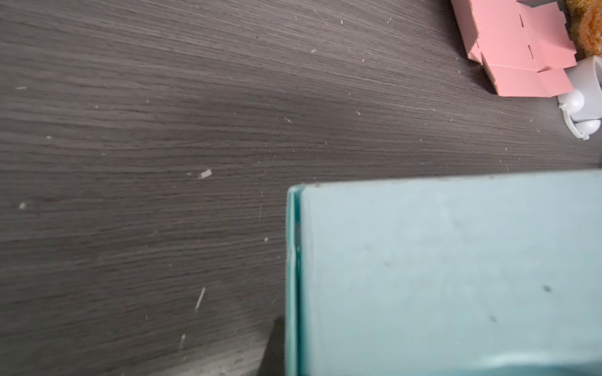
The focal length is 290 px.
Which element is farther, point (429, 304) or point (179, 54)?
point (179, 54)

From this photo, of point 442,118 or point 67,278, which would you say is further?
point 442,118

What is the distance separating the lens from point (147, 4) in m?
0.151

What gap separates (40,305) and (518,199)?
16.5 cm

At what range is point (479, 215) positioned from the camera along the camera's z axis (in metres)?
0.069

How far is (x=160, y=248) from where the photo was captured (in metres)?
0.140

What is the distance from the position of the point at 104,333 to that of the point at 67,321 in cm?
1.4

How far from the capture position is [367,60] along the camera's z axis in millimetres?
230

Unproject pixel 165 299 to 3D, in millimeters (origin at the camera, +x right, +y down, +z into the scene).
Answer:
(-62, 47, 138)

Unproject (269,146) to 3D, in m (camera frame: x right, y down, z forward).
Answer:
(-0.018, -0.024, 0.176)

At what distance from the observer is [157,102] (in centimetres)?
14.7

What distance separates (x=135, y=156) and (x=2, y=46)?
65mm

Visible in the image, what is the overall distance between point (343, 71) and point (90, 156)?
0.549 feet

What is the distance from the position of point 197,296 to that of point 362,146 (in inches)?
5.53

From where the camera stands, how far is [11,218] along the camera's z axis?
11.5cm

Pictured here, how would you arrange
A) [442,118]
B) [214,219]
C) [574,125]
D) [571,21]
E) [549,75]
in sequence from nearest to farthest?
[214,219], [442,118], [549,75], [574,125], [571,21]

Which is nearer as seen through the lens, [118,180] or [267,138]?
[118,180]

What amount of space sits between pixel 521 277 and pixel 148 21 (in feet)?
0.603

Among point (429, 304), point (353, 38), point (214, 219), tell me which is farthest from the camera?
point (353, 38)

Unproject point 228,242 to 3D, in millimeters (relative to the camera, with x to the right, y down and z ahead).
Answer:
(-38, 26, 156)

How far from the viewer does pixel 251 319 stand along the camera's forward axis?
157mm

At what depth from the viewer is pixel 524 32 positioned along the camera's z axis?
398mm

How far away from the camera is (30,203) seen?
118mm
